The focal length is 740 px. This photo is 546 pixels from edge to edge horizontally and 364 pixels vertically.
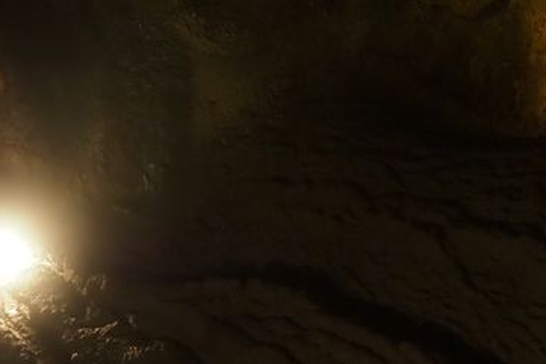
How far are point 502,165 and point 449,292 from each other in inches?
32.4

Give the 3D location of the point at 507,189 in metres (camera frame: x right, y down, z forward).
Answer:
(1.24, 0.04, 3.90)

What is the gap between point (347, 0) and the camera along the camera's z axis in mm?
5148

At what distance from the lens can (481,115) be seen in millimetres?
6019

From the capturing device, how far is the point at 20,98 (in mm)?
7279

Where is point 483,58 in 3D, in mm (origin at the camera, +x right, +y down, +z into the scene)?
(1763, -1040, 6128)

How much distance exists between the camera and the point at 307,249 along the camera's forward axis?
453cm

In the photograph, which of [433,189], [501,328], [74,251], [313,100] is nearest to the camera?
[501,328]

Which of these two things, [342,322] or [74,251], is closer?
[342,322]

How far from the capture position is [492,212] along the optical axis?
384cm

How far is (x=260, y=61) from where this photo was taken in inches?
207

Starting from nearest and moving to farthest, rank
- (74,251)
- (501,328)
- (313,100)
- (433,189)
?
1. (501,328)
2. (433,189)
3. (313,100)
4. (74,251)

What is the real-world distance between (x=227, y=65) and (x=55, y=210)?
255 cm

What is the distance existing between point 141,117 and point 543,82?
373cm

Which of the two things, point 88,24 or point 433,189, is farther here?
point 88,24

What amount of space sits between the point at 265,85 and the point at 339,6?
30.1 inches

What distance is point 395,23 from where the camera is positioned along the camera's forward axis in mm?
5335

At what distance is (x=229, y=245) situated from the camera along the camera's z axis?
4.97 meters

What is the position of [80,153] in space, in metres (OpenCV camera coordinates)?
(-1.66, -0.25, 6.43)

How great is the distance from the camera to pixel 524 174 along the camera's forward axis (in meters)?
3.93

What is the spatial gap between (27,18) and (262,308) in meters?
3.94

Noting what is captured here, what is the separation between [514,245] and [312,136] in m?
1.75

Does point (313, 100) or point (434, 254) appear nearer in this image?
point (434, 254)
